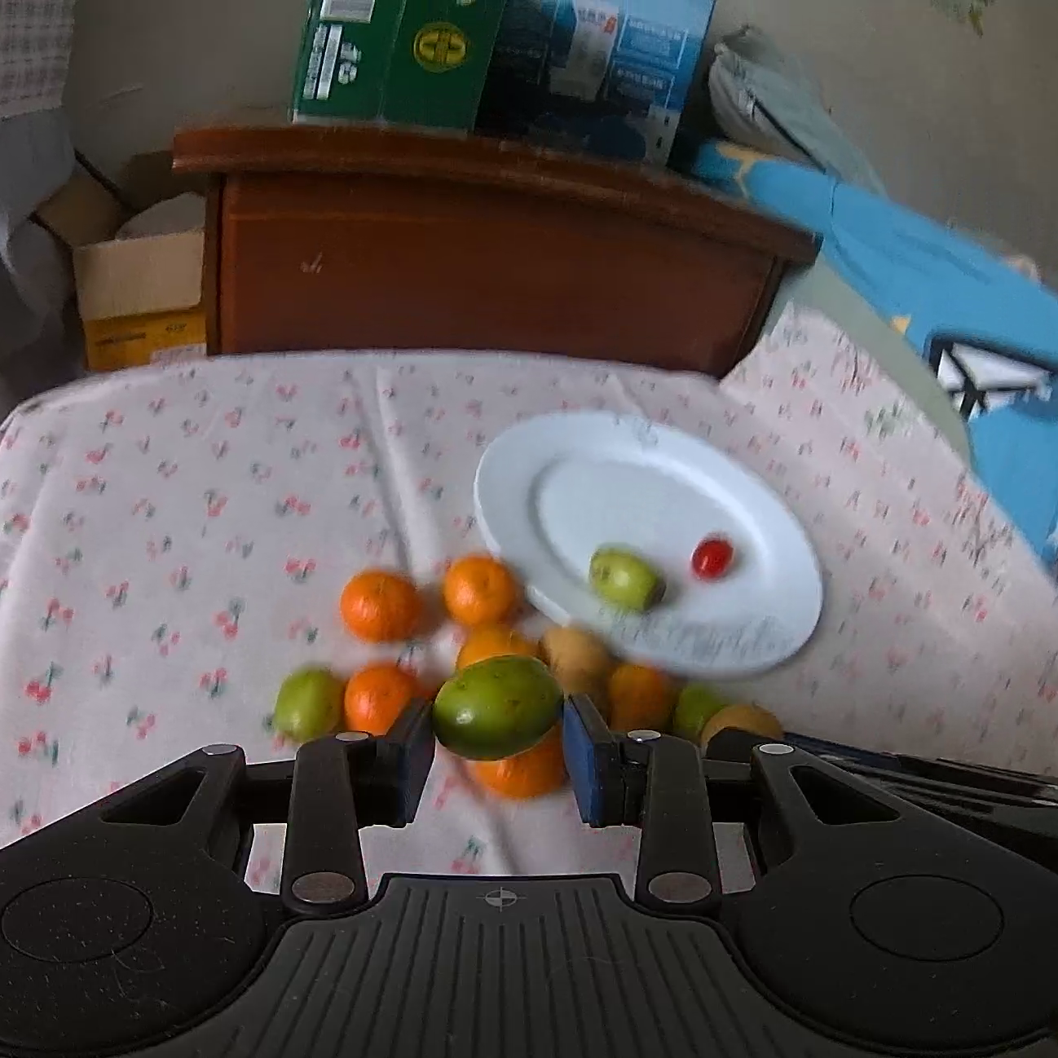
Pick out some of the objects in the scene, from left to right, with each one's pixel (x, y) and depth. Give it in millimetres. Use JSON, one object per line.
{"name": "cardboard box", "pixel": [139, 279], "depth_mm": 408}
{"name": "brown wooden headboard", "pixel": [342, 237], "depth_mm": 342}
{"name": "orange fruit", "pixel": [375, 697], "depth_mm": 202}
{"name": "orange fruit", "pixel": [376, 606], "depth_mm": 233}
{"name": "orange fruit", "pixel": [479, 589], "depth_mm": 249}
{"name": "orange fruit", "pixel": [481, 643], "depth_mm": 228}
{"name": "orange fruit", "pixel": [539, 770], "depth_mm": 195}
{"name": "white plate", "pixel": [550, 491], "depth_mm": 334}
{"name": "brown fruit", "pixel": [565, 650], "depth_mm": 236}
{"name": "cardboard box", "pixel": [610, 78], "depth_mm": 459}
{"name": "orange fruit", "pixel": [641, 697], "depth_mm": 223}
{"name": "red cherry tomato", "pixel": [713, 557], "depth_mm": 302}
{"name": "brown fruit", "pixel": [752, 719], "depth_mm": 212}
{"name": "gray fabric bag", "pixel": [763, 99], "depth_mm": 403}

